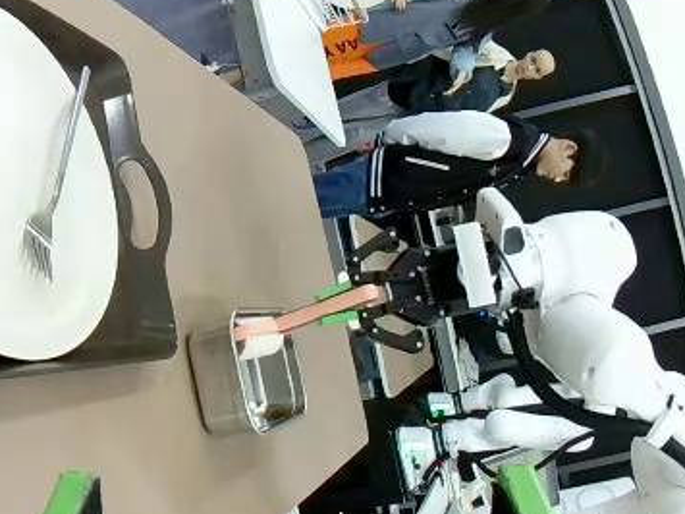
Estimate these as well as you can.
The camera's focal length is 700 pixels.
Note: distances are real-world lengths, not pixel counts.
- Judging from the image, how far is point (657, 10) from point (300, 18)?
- 3.58 metres.
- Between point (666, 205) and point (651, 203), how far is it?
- 0.11 metres.
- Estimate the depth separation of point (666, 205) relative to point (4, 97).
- 4.07 metres.
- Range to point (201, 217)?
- 0.78 metres.
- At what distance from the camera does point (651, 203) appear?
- 4.55 metres.
